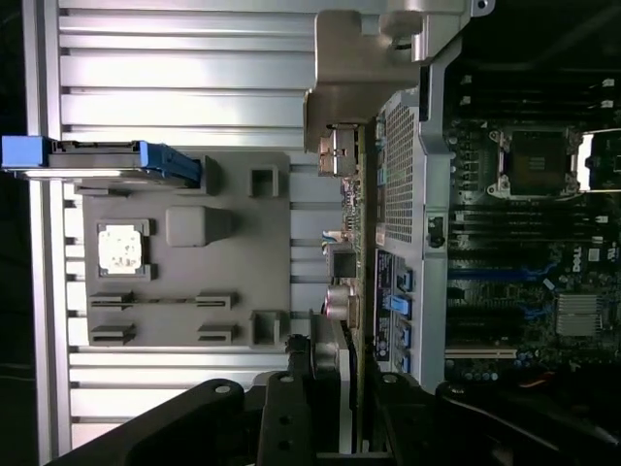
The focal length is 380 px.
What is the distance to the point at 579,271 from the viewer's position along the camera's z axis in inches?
15.80

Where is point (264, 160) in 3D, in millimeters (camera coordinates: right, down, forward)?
(-47, -81, 402)

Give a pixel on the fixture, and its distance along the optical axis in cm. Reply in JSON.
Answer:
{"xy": [243, 193], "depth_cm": 40.5}

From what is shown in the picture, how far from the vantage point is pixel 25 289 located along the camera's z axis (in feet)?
4.123

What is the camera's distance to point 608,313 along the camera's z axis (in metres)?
0.404

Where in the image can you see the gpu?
(350, 233)

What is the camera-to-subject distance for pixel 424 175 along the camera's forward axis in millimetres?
244

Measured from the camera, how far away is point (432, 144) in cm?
24.9

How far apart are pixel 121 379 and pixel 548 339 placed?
1.535ft

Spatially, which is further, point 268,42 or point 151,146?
point 268,42

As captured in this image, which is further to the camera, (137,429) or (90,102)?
(90,102)

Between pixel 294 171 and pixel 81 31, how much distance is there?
0.884ft

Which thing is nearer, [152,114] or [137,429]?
[137,429]

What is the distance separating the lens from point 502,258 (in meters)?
0.397

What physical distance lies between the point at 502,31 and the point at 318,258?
0.262 meters

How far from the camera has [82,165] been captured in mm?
254

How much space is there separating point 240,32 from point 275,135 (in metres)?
0.113

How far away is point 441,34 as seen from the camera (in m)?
0.241

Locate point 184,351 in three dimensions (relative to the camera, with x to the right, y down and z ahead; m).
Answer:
(-0.137, 0.126, 0.420)
